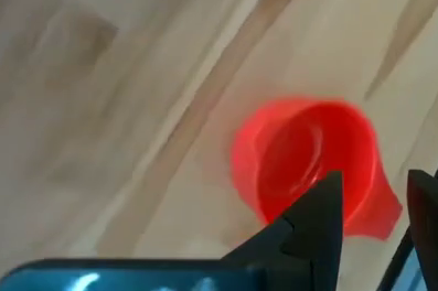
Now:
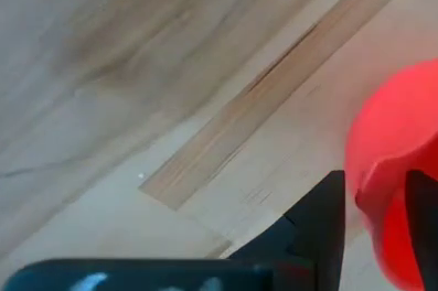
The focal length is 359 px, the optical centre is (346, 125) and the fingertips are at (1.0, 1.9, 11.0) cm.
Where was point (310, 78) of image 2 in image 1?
[195, 141]
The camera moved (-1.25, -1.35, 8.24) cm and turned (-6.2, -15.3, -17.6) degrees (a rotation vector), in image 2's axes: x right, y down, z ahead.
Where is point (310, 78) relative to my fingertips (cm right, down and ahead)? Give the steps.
Match in image 1: (195, 141)
Lens distortion: small
Without the rotation = (195, 141) rotated by (6.2, 15.3, 17.6) degrees = (305, 73)
Shift in x = 305 - 310 = -5 px, too small to triangulate
Estimated depth: about 12.6 cm
Right of the camera = (x - centre x) * depth / focal length = (310 - 346) * 12.6 / 359 = -1.3 cm
Down from the camera = (y - centre y) * depth / focal length = (78 - 125) * 12.6 / 359 = -1.6 cm
From the fingertips = (right, down, depth) - fingertips = (-1.3, -1.6, 12.6) - (1.0, 1.9, 11.0) = (-2.3, -3.5, 1.6) cm
Would closing now pinch that exact spot? no
